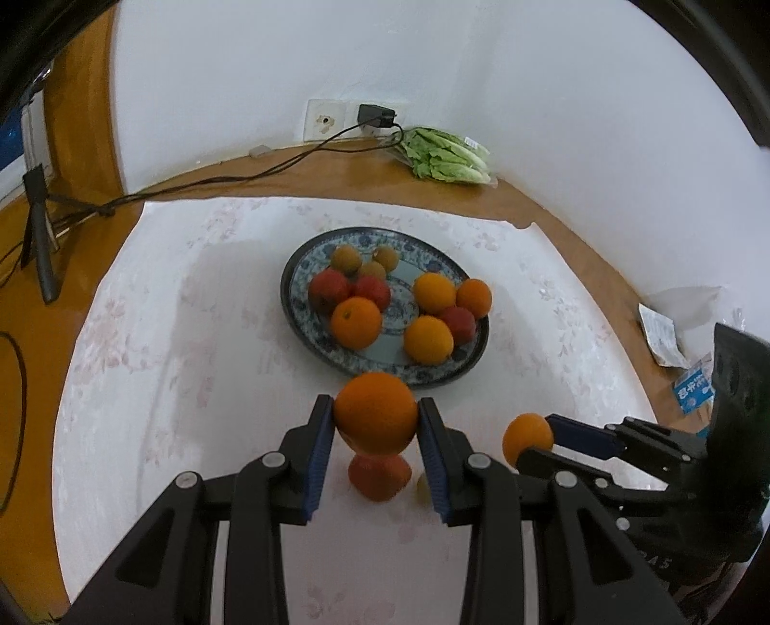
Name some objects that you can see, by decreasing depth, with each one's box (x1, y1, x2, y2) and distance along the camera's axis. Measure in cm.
1. black power adapter: [357, 104, 396, 128]; 45.9 cm
2. clear plastic bag: [392, 126, 497, 187]; 45.7 cm
3. white wall socket: [303, 99, 409, 142]; 44.8 cm
4. small brown fruit: [372, 246, 399, 274]; 25.8 cm
5. small brown fruit: [330, 245, 362, 275]; 24.0 cm
6. small brown fruit: [358, 261, 386, 281]; 24.0 cm
7. red apple: [353, 275, 391, 312]; 21.8 cm
8. red apple: [439, 306, 476, 346]; 21.6 cm
9. blue patterned plate: [281, 227, 489, 388]; 21.5 cm
10. red apple: [308, 268, 351, 315]; 20.6 cm

